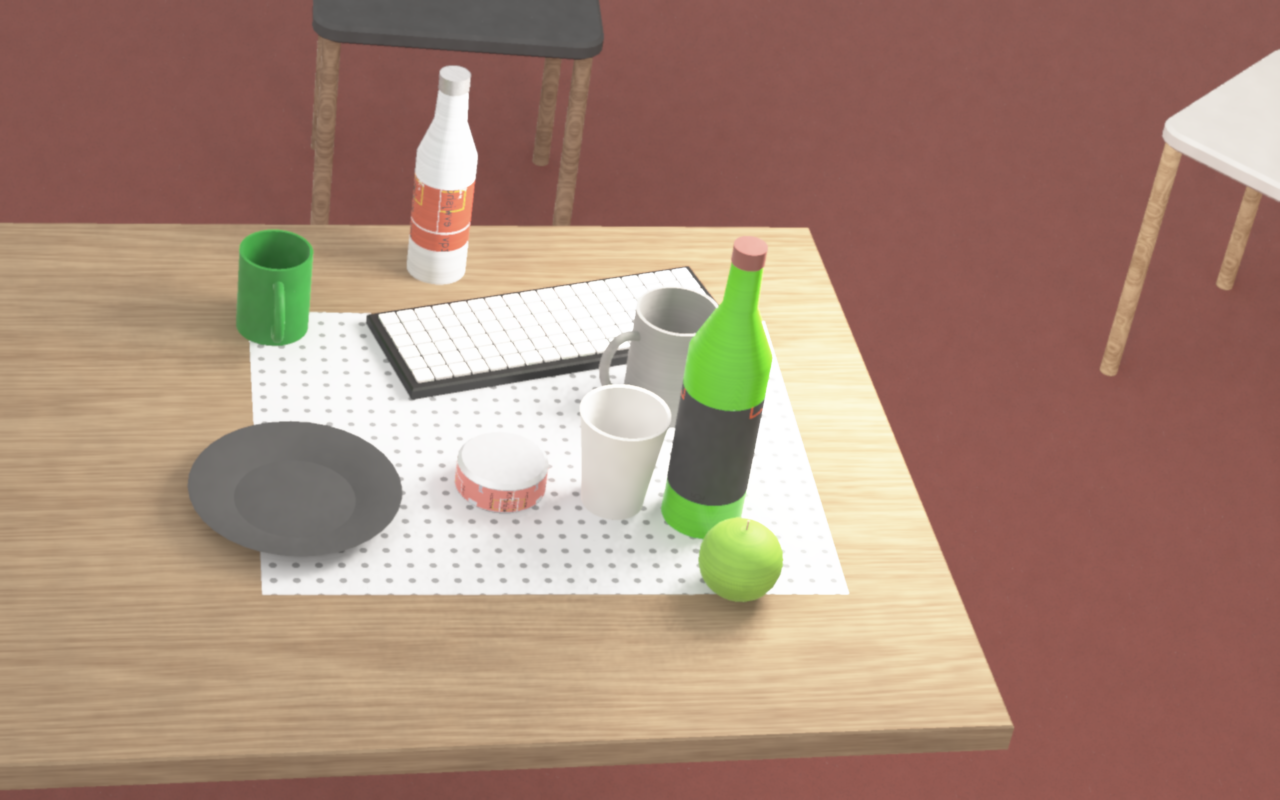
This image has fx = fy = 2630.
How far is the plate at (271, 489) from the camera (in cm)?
235.8
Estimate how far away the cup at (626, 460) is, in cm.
241.2
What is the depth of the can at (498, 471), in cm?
237.3
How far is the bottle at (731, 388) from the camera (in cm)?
237.7
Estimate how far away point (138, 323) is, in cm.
257.0
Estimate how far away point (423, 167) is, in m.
2.62
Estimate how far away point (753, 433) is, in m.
2.36
